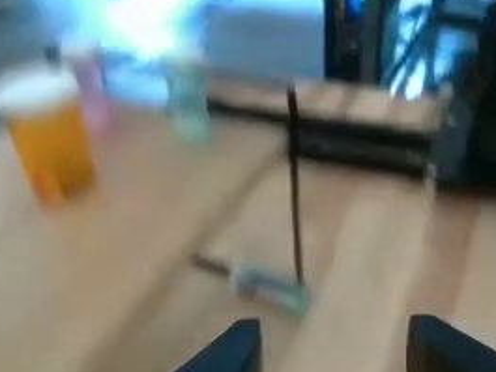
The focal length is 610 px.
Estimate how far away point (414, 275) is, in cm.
51.3
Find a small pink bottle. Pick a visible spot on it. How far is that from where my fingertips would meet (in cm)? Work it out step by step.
Where the fingertips would meet: at (333, 345), depth ≈ 11.0 cm
Small pink bottle: at (81, 53), depth ≈ 41.3 cm
Ahead = object depth - fingertip depth = 41.3 - 11.0 = 30.3 cm
Right of the fingertips ≈ -14.4 cm
Down from the fingertips ≈ -14.7 cm
Distance = √(ahead² + right² + down²) = √(30.3² + (-14.4)² + (-14.7)²) = 36.6 cm
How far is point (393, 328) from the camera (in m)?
0.468
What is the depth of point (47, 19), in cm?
338.0
